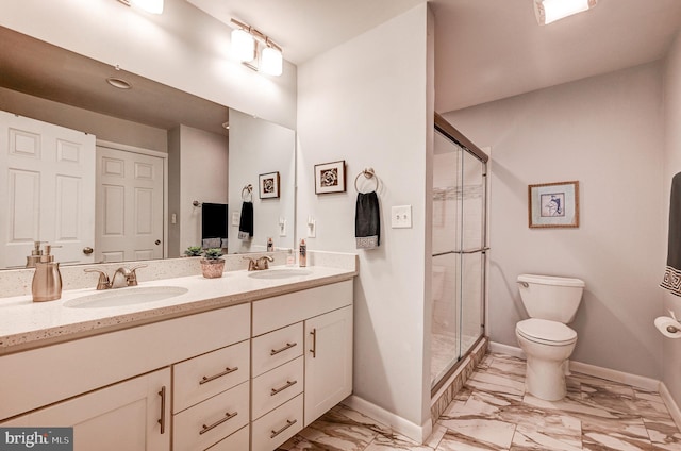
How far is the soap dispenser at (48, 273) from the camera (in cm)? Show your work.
Edges: (46, 244), (46, 301)
True size ≈ 22.0 cm
Size in pixels = 301 - 244 = 57 px
Focal length ≈ 300 px
Distance from the camera = focal length * true size / size in pixels = 300 * 22.0 / 57 = 115.8 cm
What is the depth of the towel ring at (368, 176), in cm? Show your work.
Edges: (354, 181), (379, 181)
True size ≈ 15.6 cm
Size in pixels = 379 - 354 = 25 px
Distance from the camera = focal length * true size / size in pixels = 300 * 15.6 / 25 = 187.2 cm
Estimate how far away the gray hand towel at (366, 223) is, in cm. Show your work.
Edges: (368, 192), (368, 249)
True size ≈ 34.6 cm
Size in pixels = 249 - 192 = 57 px
Distance from the camera = focal length * true size / size in pixels = 300 * 34.6 / 57 = 182.1 cm
